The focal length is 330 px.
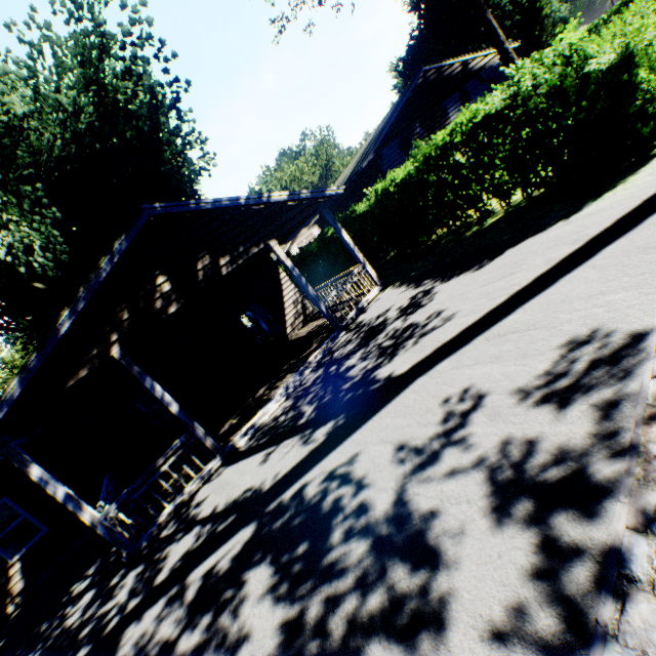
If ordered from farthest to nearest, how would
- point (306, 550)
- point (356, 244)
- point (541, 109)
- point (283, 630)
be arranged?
point (356, 244)
point (541, 109)
point (306, 550)
point (283, 630)

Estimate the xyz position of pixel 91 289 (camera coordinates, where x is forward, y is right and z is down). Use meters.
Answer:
(6.88, -4.95, -0.81)

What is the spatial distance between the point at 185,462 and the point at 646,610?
1043 cm

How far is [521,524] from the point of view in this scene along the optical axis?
8.79 ft

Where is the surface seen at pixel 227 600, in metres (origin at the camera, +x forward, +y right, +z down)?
(4.18, -1.29, 3.46)

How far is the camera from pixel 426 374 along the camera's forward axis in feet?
17.7

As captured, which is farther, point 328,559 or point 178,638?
point 178,638

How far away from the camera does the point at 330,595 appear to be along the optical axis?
3283mm

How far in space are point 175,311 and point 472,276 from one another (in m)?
7.21

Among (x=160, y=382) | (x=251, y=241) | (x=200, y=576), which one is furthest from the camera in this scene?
(x=160, y=382)

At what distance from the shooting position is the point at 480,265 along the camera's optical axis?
7.69 metres

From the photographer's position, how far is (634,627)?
73.2 inches

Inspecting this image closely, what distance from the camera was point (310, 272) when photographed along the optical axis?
76.3 feet

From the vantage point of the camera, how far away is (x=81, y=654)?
5336 millimetres

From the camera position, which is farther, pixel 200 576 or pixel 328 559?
pixel 200 576

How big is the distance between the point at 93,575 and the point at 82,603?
35.3 inches

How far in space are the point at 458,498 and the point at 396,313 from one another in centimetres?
601

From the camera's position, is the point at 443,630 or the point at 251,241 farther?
the point at 251,241

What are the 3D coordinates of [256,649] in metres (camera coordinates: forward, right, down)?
(3.33, -0.72, 3.26)

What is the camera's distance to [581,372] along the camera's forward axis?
3484 mm

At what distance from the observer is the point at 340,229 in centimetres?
1130

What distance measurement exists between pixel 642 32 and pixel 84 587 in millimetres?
15979

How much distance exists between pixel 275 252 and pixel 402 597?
877 cm
